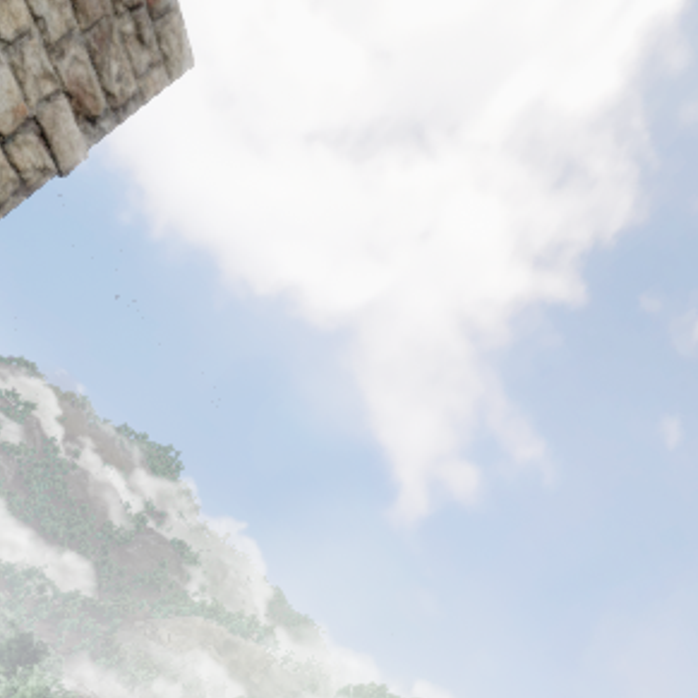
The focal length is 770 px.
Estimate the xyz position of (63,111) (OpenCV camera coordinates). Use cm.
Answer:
(-212, -169, 603)

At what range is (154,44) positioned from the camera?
21.7 feet

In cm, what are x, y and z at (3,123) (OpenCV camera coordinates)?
(-242, -151, 568)

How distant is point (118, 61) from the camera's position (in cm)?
638

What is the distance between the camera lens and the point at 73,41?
5987mm

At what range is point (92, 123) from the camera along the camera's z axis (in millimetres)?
6314

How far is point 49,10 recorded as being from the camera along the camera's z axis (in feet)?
18.9

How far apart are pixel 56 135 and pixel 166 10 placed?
57.1 inches

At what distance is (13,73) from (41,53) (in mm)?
274

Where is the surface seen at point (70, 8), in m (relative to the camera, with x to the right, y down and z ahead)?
(-1.98, -2.34, 5.90)

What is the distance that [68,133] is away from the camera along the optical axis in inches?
241

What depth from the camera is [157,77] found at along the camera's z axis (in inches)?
265

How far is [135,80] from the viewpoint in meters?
6.56

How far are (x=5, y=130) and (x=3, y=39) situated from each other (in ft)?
1.87

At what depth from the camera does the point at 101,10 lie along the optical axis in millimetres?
6125
